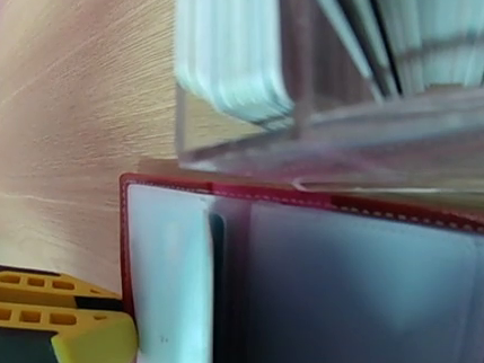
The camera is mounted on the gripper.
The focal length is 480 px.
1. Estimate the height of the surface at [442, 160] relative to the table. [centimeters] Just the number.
0.0
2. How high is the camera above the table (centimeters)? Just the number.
8.5
